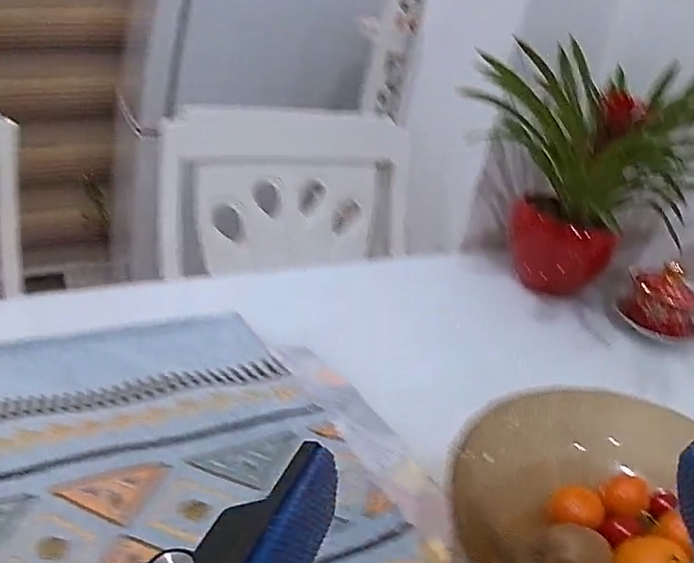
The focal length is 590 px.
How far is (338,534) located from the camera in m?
0.36

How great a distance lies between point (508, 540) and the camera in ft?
1.24

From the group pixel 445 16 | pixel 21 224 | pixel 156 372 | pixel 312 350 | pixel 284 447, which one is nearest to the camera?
pixel 284 447

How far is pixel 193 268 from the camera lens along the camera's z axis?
2.451 feet

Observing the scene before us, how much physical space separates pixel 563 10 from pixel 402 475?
677 millimetres

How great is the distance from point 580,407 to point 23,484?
42.7 centimetres

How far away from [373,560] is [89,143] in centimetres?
165.8

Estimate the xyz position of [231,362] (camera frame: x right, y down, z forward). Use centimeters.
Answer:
(-10.5, 7.0, 52.2)

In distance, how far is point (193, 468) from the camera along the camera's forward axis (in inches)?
15.27

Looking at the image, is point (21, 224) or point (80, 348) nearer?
point (80, 348)

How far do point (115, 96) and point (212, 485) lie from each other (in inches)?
61.50

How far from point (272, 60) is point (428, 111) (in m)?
0.42

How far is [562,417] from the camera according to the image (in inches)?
17.33

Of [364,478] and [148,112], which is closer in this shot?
[364,478]

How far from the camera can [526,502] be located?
408 mm

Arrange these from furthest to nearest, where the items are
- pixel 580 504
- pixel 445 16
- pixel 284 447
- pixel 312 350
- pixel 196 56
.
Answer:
pixel 196 56 > pixel 445 16 > pixel 312 350 > pixel 284 447 > pixel 580 504

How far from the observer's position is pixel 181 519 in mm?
349

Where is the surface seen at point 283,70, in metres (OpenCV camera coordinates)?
(-0.149, -0.435, 1.182)

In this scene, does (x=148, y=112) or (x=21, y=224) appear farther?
(x=21, y=224)

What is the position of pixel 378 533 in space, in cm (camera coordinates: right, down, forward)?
(1.4, 16.4, 36.4)

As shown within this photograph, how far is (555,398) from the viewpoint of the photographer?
43.9 centimetres

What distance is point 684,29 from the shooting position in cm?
68.9

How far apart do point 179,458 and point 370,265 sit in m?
0.44
